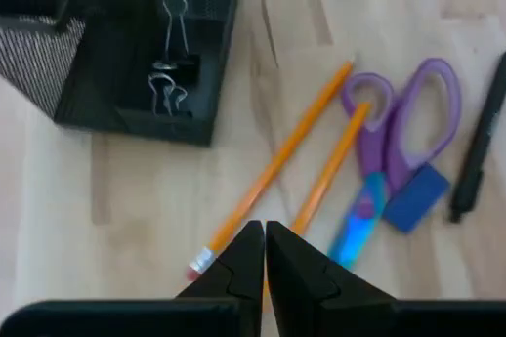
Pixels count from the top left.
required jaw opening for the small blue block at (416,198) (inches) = 0.8
